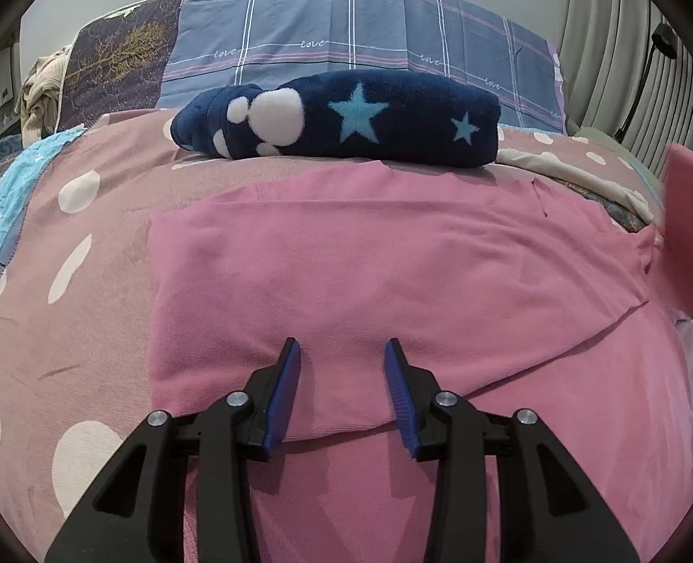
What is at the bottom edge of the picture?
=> It is a pair of black gripper jaws with blue pads.
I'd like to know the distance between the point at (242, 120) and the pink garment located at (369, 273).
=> ~21.4 cm
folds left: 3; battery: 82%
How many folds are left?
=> 3 folds
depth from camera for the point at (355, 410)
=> ~9.4 cm
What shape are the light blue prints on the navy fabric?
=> Star
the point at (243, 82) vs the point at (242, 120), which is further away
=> The point at (243, 82)
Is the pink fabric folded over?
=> Yes, it's folded over
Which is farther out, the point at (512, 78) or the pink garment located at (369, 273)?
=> The point at (512, 78)
